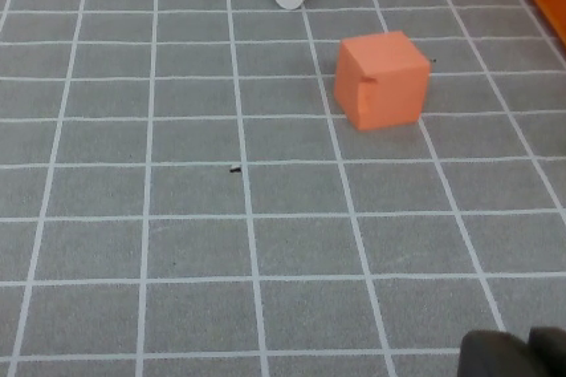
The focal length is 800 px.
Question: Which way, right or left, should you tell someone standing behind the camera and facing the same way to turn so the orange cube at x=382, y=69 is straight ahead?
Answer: Right

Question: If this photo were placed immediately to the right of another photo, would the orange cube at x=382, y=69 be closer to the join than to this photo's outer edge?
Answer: No

